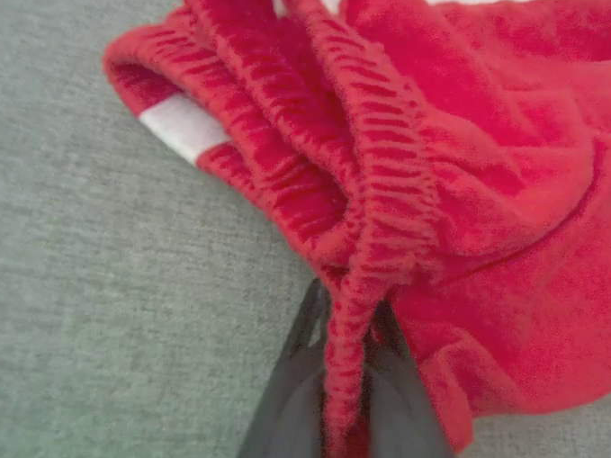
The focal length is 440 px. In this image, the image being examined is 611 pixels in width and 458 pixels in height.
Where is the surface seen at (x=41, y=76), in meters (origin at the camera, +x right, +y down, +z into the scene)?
(-0.065, -0.038, 0.117)

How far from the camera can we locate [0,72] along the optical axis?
0.377 ft

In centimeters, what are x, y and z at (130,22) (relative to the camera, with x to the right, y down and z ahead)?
(-5.0, -6.0, 13.3)

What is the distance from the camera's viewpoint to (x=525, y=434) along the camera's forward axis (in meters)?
0.108

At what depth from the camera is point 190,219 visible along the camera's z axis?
0.109 metres

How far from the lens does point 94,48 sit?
0.125 metres

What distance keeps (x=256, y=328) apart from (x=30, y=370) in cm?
4.3

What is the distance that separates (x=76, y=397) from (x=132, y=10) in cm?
10.7

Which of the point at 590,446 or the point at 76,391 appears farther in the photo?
the point at 590,446

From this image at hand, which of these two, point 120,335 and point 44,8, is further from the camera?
point 44,8

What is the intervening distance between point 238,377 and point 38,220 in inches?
2.12

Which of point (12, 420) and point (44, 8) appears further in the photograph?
point (44, 8)

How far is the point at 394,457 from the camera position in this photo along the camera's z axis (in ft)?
0.196

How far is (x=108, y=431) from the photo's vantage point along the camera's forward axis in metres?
0.089

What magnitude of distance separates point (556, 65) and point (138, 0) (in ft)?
0.491

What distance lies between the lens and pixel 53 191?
0.105 m

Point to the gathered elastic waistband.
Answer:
(381, 155)

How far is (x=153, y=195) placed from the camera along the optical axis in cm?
10.9
